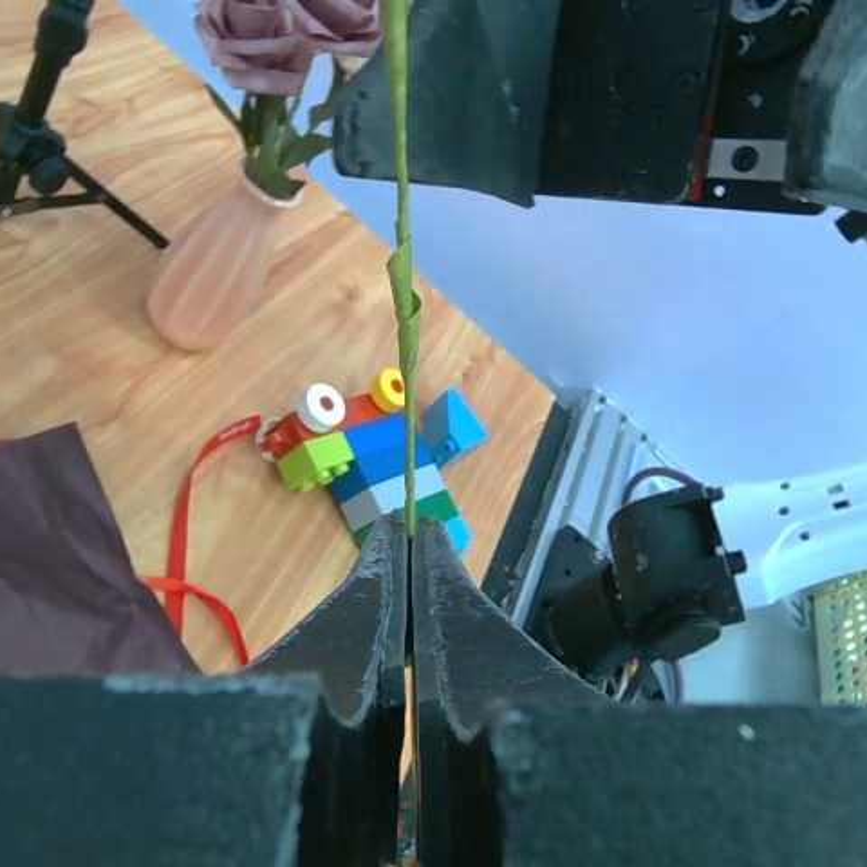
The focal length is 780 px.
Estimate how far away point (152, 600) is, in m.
0.376
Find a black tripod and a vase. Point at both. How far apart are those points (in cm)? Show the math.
Black tripod: at (29, 158), depth ≈ 42.2 cm
Vase: at (205, 293), depth ≈ 45.5 cm
Offset in the image plane ≈ 11.0 cm
Depth offset = 45.5 − 42.2 = 3.3 cm
Straight-line distance = √(offset in the image plane² + depth offset²) = √(11.0² + 3.3²) = 11.5 cm
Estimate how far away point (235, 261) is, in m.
0.443
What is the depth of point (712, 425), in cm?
77.5
